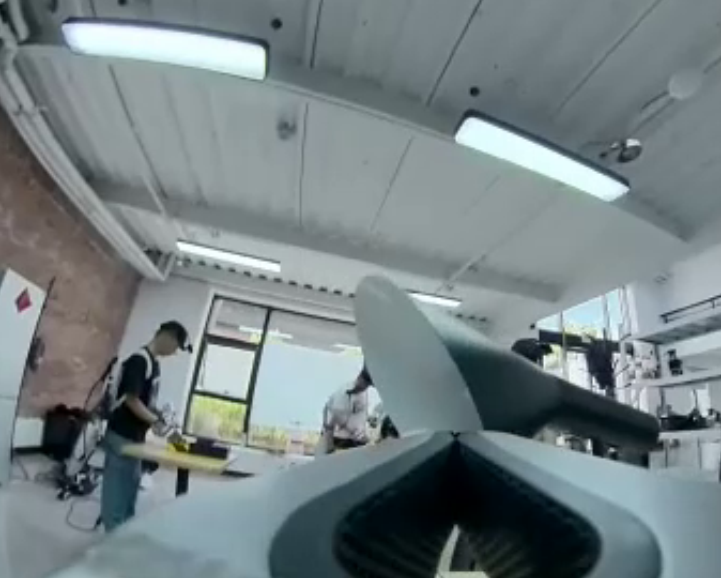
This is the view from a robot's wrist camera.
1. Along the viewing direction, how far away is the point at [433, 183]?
7.1 feet.
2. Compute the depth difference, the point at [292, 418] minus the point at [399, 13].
10.0 feet.
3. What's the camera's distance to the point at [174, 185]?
9.1 feet.
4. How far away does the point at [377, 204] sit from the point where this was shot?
8.3 feet.
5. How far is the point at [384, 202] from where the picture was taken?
8.2 feet.
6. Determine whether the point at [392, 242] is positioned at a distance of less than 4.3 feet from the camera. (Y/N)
N.
